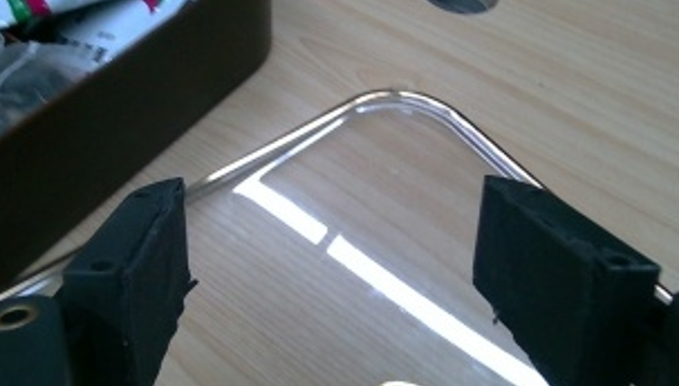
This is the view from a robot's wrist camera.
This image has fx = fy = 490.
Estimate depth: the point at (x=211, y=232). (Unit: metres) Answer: 0.202
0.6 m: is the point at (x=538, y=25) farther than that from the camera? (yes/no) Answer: no
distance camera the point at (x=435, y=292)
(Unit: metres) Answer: 0.200
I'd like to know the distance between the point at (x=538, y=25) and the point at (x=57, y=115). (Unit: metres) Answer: 0.267
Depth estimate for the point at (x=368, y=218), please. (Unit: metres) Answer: 0.215
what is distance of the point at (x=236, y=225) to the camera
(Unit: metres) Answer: 0.205
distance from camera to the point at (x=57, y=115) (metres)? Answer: 0.156
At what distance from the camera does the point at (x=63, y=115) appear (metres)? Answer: 0.159
